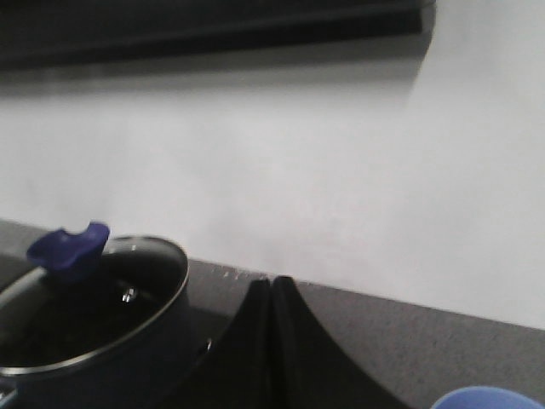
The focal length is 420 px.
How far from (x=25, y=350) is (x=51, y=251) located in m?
0.078

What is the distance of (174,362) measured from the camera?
34.0 centimetres

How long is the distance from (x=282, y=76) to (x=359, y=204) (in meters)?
0.175

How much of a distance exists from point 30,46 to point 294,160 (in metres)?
0.374

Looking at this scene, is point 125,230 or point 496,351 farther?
point 125,230

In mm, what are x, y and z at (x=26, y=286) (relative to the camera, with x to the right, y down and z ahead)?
(-203, 77, 353)

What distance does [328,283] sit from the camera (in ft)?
1.876

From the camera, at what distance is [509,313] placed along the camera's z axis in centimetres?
46.9

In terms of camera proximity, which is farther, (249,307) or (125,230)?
(125,230)

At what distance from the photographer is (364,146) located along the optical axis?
46.9 centimetres

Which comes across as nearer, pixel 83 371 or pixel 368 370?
pixel 83 371

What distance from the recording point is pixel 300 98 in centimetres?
47.9

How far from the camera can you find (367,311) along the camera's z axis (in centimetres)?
51.6

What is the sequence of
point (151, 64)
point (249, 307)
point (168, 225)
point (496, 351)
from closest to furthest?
point (249, 307)
point (496, 351)
point (151, 64)
point (168, 225)

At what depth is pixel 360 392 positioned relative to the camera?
60 mm

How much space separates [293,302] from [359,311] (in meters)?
0.453

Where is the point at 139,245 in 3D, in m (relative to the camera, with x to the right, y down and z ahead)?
(-0.126, 0.049, 0.404)

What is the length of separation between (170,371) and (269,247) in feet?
0.906

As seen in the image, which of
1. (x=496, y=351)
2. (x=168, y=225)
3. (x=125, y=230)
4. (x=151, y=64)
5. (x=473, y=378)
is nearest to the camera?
(x=473, y=378)

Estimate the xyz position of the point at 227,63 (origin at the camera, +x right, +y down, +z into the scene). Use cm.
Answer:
(-5.0, -15.6, 50.2)

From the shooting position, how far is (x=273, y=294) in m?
0.105

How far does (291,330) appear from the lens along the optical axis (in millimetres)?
81

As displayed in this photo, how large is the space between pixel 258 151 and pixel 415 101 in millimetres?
199
